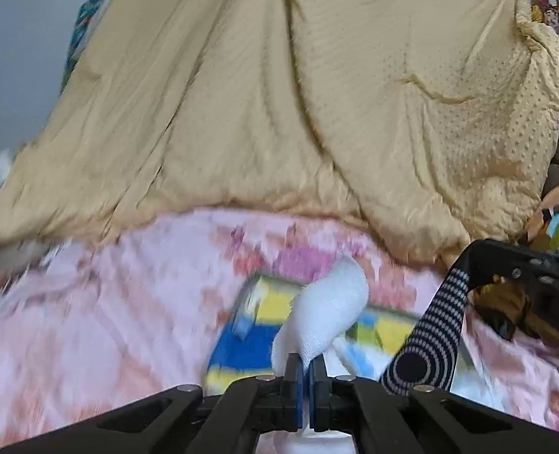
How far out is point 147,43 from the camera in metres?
0.80

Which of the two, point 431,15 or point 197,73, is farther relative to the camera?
point 431,15

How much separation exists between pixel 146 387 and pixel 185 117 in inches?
19.79

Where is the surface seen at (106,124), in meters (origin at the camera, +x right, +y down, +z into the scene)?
(-0.388, -0.240, 0.723)

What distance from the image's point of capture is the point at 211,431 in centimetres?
6.8

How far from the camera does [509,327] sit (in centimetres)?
51.5

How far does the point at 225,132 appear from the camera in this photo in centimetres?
68.1

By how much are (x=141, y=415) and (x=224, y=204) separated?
21.82 inches

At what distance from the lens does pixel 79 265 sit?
438 millimetres

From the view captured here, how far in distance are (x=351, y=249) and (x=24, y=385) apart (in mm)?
530

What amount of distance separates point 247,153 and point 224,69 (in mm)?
207

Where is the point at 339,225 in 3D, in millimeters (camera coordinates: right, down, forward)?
(108, -4, 647)

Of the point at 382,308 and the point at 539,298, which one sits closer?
the point at 539,298

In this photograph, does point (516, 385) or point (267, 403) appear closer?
point (267, 403)

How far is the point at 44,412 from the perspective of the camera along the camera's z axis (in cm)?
21.7

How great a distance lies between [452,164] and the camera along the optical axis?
2.501 feet

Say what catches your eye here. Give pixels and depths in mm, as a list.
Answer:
- white sock (330, 310): 151 mm
- pink floral blanket (85, 330): 338 mm
- tan blanket (301, 104): 783 mm

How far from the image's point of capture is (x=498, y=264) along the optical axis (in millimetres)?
179
